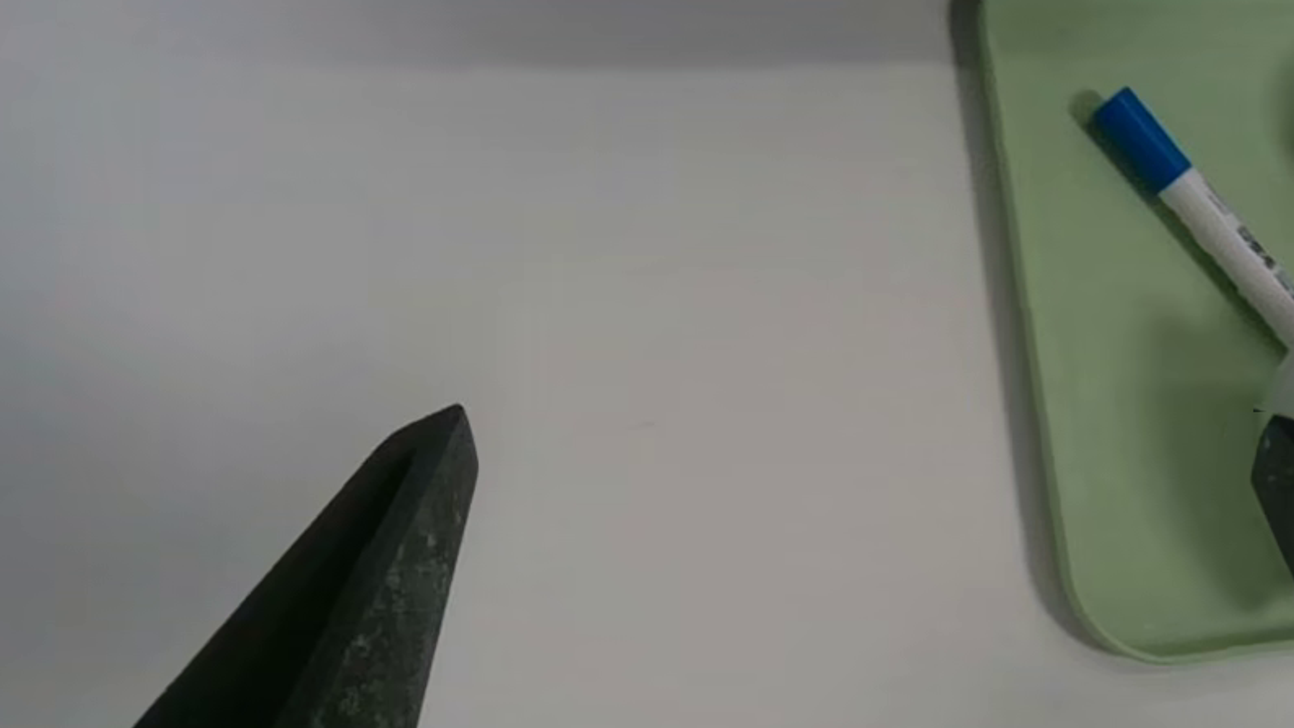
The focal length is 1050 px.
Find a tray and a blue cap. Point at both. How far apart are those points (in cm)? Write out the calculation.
Tray: pixel (1250, 35), depth ≈ 41.2 cm
Blue cap: pixel (1128, 124), depth ≈ 37.5 cm
Offset in the image plane ≈ 7.8 cm
Depth offset = 41.2 - 37.5 = 3.7 cm
Total distance = √(offset in the image plane² + depth offset²) = √(7.8² + 3.7²) = 8.6 cm
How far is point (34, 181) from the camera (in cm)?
31.5
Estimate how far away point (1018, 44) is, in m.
0.390
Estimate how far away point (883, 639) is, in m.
0.340
